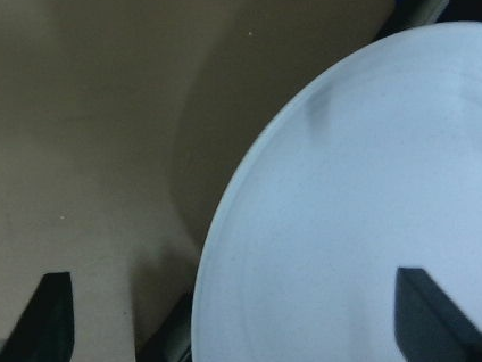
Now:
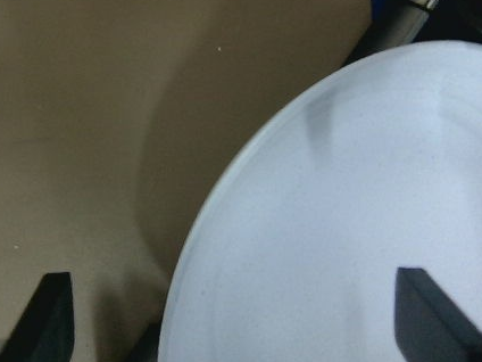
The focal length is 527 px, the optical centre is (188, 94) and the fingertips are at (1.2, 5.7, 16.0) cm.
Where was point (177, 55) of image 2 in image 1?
[211, 39]
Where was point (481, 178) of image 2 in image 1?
out of view
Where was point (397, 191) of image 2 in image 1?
[420, 169]
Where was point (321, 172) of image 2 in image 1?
[341, 153]
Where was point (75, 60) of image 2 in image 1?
[116, 44]
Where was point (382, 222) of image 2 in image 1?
[405, 198]
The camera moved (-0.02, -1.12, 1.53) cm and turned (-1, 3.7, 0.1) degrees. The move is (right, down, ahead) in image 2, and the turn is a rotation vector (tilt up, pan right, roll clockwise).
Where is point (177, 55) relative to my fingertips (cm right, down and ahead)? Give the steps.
Same point in image 1: (211, 39)
Lens distortion: small
Without the rotation = (211, 39) rotated by (1, -3.7, -0.1) degrees = (177, 30)
Disparity in y = 30 - 55 = -25 px
Pixels from centre = 30 - 94 = -64 px
Depth = (focal length * move down - pixels from centre * move ahead) / disparity = (527 * (-1.12) - (-64) * 1.53) / (-25) = (-590.24 - (-97.92)) / (-25) = -492.32 / (-25) = 19.7 cm
Right of the camera = (x - centre x) * depth / focal length = (177 - 188) * 19.7 / 527 = -0.4 cm
Down from the camera = (y - centre y) * depth / focal length = (55 - 94) * 19.7 / 527 = -1.5 cm
Offset = (right, down, depth) - fingertips = (-0.4, -1.5, 19.7) - (1.2, 5.7, 16.0) = (-1.6, -7.2, 3.7) cm
Would the fingertips close on that exact spot? no
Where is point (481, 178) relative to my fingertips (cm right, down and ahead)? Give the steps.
Same point in image 1: out of view, so can't triangulate
Depth by eye ≈ 21.3 cm
Right of the camera = (x - centre x) * depth / focal length = (481 - 188) * 21.3 / 527 = 11.8 cm
Down from the camera = (y - centre y) * depth / focal length = (178 - 94) * 21.3 / 527 = 3.4 cm
Offset = (right, down, depth) - fingertips = (11.8, 3.4, 21.3) - (1.2, 5.7, 16.0) = (10.6, -2.3, 5.3) cm
Would the fingertips close on that exact spot? no
